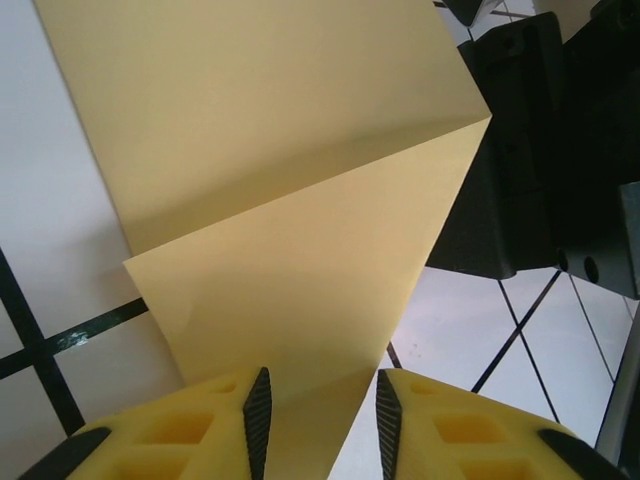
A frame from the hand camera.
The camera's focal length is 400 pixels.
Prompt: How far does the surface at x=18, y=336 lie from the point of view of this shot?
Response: Approximately 3.3 in

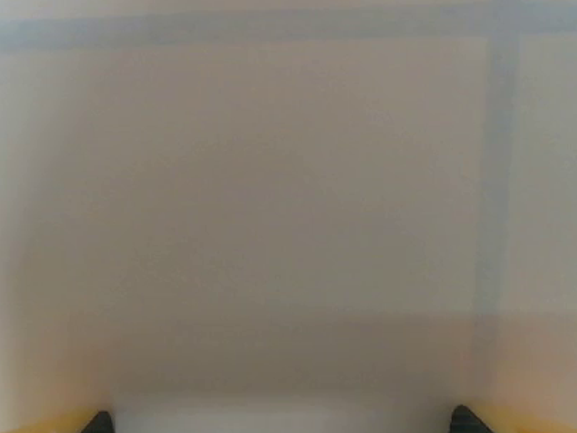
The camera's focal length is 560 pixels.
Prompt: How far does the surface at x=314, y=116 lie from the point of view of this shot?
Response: Approximately 3.2 in

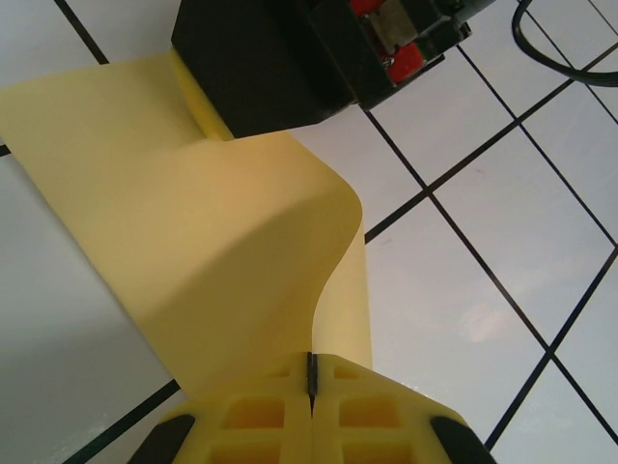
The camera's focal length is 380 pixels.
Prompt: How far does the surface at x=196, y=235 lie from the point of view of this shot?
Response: Approximately 5.7 in

